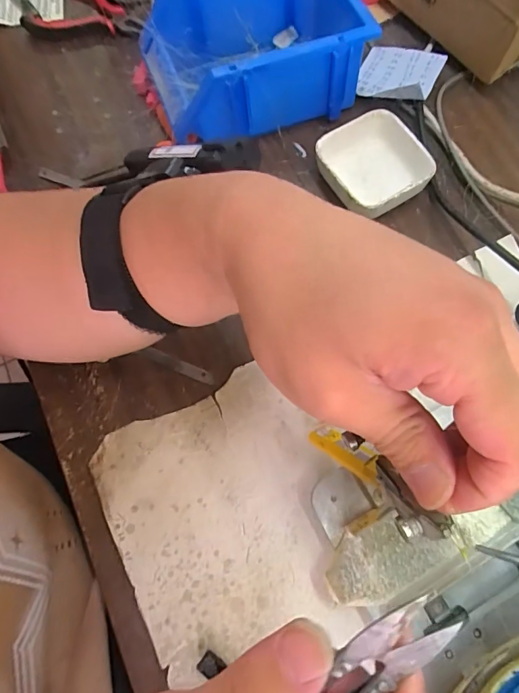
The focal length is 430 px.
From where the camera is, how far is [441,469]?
14.7 centimetres

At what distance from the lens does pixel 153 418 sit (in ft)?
1.08

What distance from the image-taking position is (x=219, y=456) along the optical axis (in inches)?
12.57

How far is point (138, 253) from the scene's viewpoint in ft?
0.67

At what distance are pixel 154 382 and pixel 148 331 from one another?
0.10 metres

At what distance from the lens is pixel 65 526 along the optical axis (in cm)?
34.3

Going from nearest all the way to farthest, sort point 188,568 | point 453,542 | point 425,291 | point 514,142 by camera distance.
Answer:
point 425,291 < point 453,542 < point 188,568 < point 514,142

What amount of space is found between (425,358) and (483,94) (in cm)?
41.4

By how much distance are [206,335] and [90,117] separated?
246 mm

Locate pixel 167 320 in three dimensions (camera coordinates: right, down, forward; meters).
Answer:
(-0.046, -0.014, 0.231)

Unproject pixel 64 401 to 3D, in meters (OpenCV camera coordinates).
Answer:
(-0.141, 0.040, 0.341)

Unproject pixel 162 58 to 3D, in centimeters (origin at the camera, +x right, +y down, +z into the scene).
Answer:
(-8.3, -25.3, 38.7)

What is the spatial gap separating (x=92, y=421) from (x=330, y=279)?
0.25 meters

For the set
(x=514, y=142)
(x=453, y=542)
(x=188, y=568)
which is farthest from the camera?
(x=514, y=142)

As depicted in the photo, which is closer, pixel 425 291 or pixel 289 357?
pixel 425 291

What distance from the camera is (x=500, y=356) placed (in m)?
0.12

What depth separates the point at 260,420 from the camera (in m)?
0.32

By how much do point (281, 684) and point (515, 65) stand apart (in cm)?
52.9

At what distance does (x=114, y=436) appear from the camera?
328 millimetres

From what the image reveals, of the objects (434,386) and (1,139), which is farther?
(1,139)

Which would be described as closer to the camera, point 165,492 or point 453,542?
point 453,542

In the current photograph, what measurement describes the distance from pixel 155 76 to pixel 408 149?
22.6 centimetres

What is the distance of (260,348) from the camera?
0.16 metres
